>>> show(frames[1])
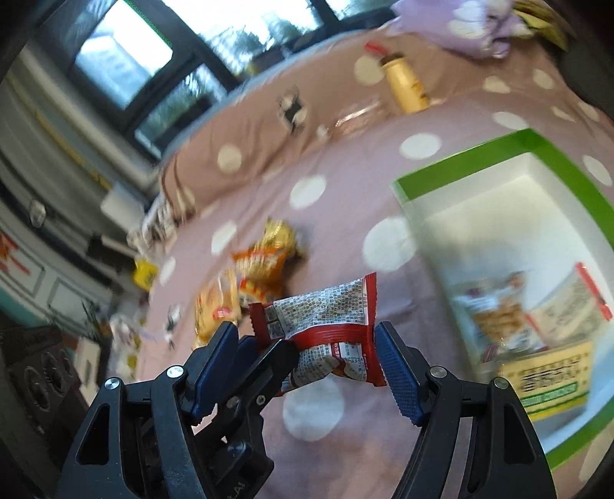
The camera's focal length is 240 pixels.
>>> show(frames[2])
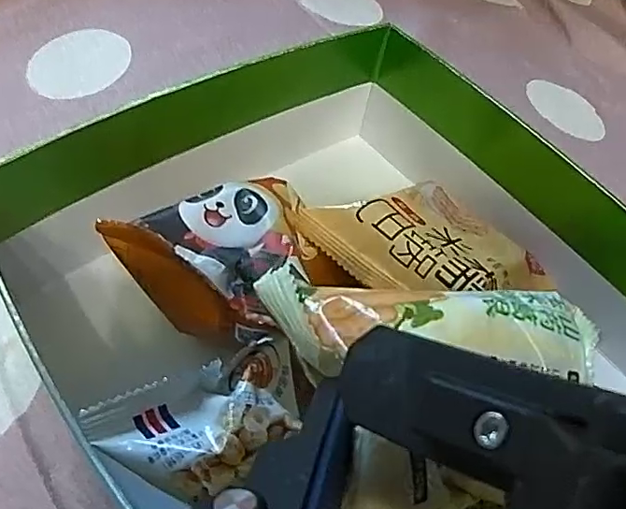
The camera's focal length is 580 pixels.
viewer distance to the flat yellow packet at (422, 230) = 0.21 m
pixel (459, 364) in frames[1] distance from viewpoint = 0.15 m
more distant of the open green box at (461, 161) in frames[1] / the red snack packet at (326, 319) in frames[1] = the open green box
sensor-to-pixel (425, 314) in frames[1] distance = 0.20 m
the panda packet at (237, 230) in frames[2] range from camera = 0.19 m
